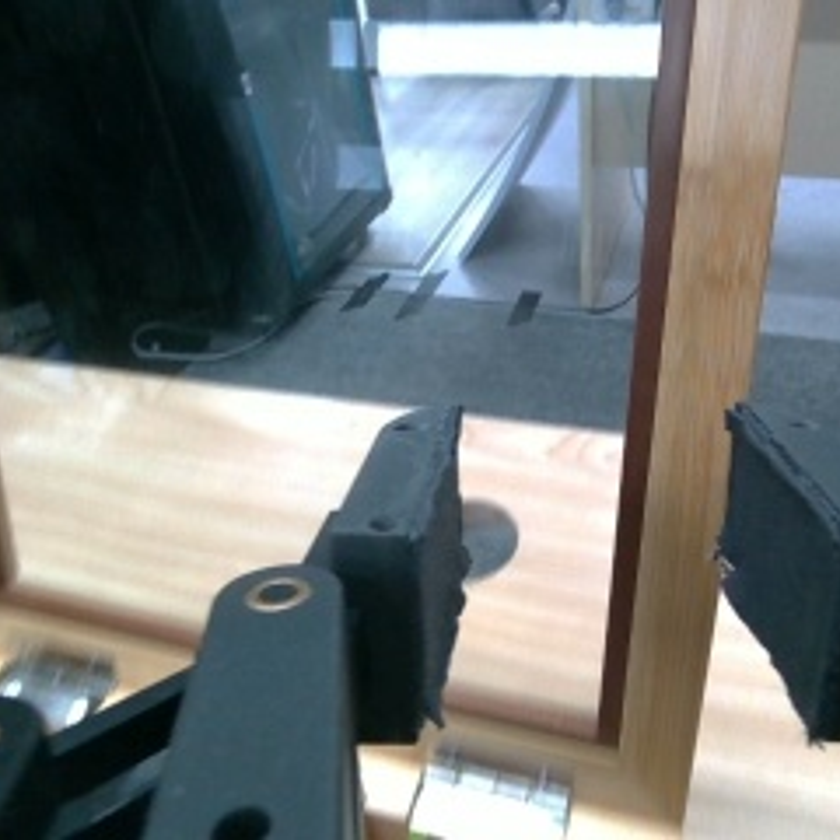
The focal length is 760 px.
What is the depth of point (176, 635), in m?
0.22
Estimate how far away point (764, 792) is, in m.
0.26
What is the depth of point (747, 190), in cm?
14.2
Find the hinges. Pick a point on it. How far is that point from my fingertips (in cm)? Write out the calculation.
Where the fingertips would meet: pixel (594, 463), depth ≈ 11.2 cm
Hinges: pixel (495, 789), depth ≈ 19.2 cm
Forward = object depth - fingertip depth = 19.2 - 11.2 = 8.0 cm
Right of the fingertips ≈ -1.9 cm
Down from the fingertips ≈ 8.7 cm
Distance = √(forward² + right² + down²) = √(8.0² + (-1.9)² + 8.7²) = 12.0 cm
